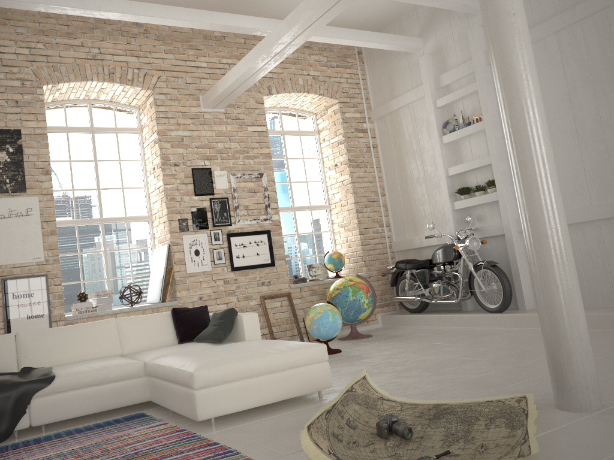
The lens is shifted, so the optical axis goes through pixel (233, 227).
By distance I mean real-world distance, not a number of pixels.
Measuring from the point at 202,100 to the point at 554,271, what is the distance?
17.9 ft

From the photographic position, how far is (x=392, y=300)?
26.9 feet

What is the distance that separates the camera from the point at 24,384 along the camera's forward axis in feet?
13.6

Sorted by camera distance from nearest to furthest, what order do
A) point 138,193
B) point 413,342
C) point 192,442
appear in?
point 192,442 → point 413,342 → point 138,193

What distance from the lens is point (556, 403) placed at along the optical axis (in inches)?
124

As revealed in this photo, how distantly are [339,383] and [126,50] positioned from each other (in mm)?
5149

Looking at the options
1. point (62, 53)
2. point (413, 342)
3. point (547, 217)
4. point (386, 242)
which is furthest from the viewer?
point (386, 242)

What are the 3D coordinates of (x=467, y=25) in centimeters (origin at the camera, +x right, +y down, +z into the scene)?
(321, -277, 734)

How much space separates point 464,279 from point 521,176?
172 inches

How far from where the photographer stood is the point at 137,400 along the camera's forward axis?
4.51 m

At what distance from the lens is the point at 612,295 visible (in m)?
5.93

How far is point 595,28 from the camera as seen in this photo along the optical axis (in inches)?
232

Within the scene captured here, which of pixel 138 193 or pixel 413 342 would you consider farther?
pixel 138 193

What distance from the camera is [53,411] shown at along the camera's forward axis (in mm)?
4205

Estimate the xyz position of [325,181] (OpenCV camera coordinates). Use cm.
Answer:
(159, -79, 922)

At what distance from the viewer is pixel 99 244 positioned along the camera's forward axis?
7.38 m

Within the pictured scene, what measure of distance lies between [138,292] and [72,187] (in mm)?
1783

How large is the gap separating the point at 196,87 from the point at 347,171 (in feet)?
9.27

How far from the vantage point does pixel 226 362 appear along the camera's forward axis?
382 cm

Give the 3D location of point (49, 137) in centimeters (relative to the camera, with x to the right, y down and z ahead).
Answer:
(-251, -123, 730)

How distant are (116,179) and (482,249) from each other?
17.1ft

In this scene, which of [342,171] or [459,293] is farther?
[342,171]

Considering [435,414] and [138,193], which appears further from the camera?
[138,193]
